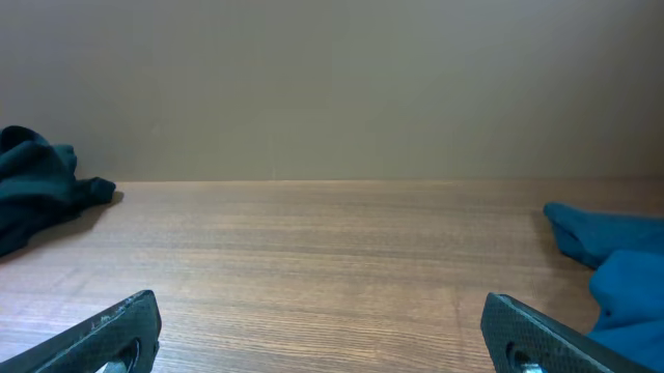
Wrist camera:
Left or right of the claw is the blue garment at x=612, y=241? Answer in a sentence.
With the gripper as reference, the blue garment at x=612, y=241 sits to the right.
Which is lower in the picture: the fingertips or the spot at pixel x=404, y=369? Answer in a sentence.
The spot at pixel x=404, y=369 is lower in the picture.
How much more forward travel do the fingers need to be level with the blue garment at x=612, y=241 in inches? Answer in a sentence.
In the gripper's forward direction, the gap from the tips to the blue garment at x=612, y=241 measures 8.4 in.
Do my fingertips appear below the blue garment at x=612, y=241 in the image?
Yes.
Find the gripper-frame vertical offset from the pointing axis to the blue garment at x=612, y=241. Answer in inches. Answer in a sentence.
The up/down offset of the blue garment at x=612, y=241 from the tool axis, in the gripper frame, is 4.7 in down.
